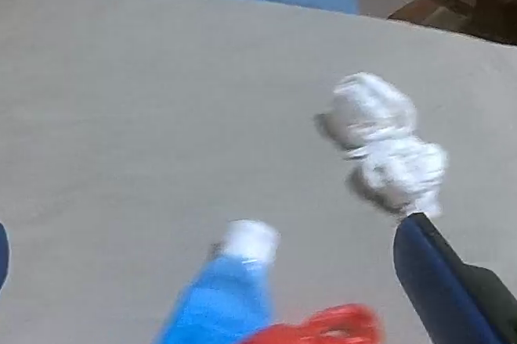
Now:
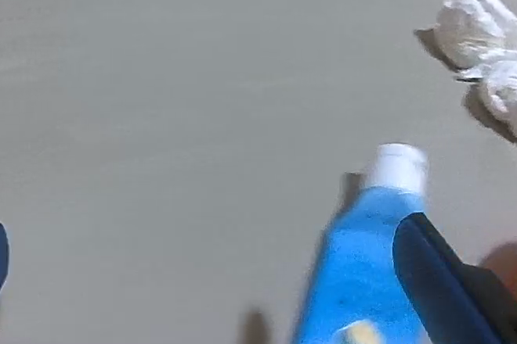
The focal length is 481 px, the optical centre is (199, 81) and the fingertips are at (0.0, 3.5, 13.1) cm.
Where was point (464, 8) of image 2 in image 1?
[350, 95]
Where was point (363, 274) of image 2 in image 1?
[208, 321]
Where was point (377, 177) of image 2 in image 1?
[227, 248]
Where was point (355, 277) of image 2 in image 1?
[201, 323]
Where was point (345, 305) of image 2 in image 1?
[190, 343]
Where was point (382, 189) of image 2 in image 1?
[228, 257]
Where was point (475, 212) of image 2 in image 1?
[331, 277]
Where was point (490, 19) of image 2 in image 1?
[376, 103]
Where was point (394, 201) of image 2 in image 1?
[238, 267]
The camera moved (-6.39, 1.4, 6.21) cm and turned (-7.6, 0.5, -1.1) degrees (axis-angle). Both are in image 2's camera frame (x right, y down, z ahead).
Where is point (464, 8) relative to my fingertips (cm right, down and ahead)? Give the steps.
In image 1: (350, 95)
Lens distortion: too large to triangulate
Estimated depth ≈ 27.6 cm
Right of the camera ≈ 17.1 cm
Down from the camera ≈ -4.7 cm
From the fingertips = (right, down, depth) − fingertips = (17.1, -4.7, 27.6) − (0.0, 3.5, 13.1) = (17.1, -8.2, 14.5) cm
If I closed now, would that point be between the fingertips? no
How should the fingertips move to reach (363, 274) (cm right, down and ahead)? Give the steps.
In image 1: (208, 321)
Lens distortion: too large to triangulate
Estimated depth ≈ 16.8 cm
Right of the camera ≈ 6.3 cm
Down from the camera ≈ 7.5 cm
From the fingertips = (right, down, depth) − fingertips = (6.3, 7.5, 16.8) − (0.0, 3.5, 13.1) = (6.3, 4.0, 3.7) cm
If I closed now, would that point be between the fingertips? no
